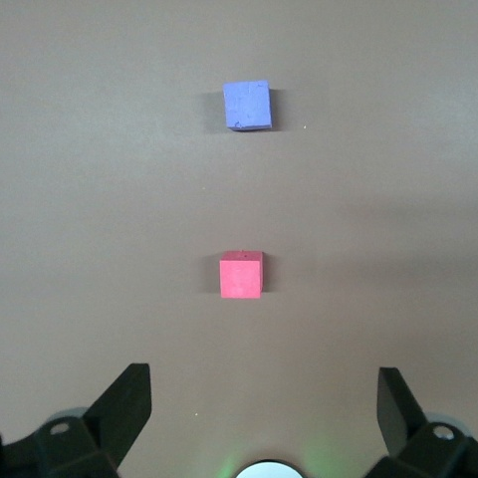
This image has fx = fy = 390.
Width across the purple-blue cube at pixel (247, 99), please. Answer in millimetres. No need to be exact. Number only. 60
How far away does the purple-blue cube at pixel (247, 99) sit from the point where this was shot (millimetres)? No need to be exact. Number only. 525
